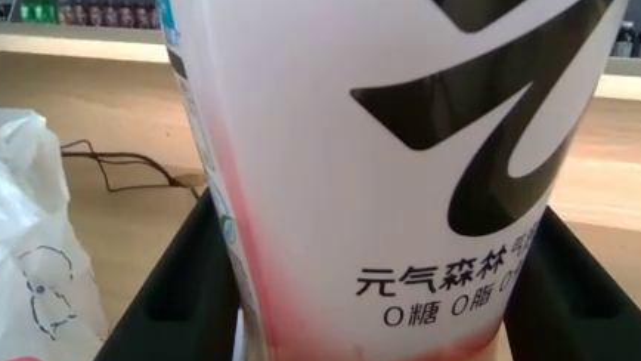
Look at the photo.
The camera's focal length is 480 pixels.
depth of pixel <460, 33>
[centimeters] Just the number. 5.4
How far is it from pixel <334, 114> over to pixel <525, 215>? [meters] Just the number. 0.036
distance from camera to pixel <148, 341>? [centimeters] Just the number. 7.6
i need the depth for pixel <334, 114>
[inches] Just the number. 2.4
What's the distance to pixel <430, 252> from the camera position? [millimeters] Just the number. 72
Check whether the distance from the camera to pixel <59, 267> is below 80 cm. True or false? true
